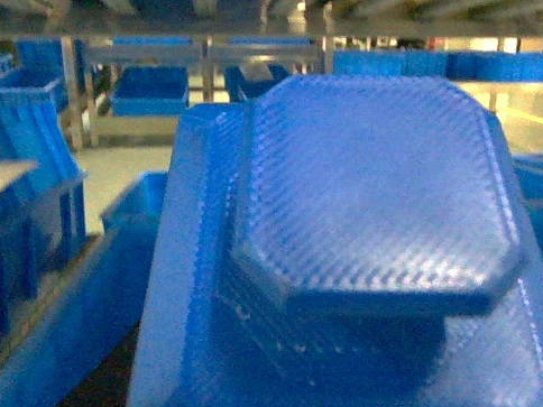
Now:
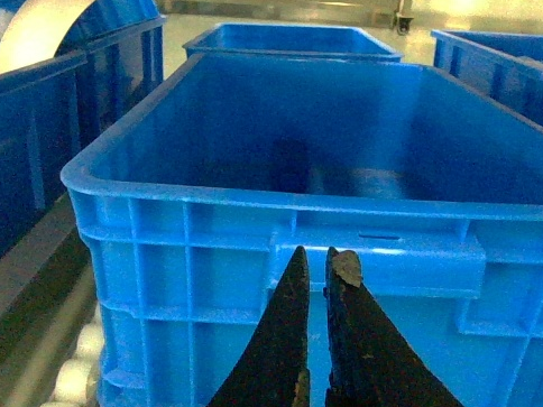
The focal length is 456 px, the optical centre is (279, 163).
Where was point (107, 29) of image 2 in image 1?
[18, 203]
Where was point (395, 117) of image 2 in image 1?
hidden
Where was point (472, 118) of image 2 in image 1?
hidden
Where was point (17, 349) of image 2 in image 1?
out of view
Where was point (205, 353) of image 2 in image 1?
out of view
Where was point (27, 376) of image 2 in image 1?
out of view
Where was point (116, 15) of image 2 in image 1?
[29, 184]
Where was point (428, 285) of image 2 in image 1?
out of view
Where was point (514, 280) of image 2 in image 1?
out of view
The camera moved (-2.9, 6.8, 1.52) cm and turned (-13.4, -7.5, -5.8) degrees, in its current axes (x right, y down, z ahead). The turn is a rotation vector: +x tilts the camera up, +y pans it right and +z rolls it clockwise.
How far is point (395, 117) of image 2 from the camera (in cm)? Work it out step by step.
In image 1: hidden, so can't triangulate
Estimated depth ~ 62.5 cm
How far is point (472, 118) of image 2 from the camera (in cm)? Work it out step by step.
In image 1: hidden, so can't triangulate
Estimated depth ~ 45.6 cm
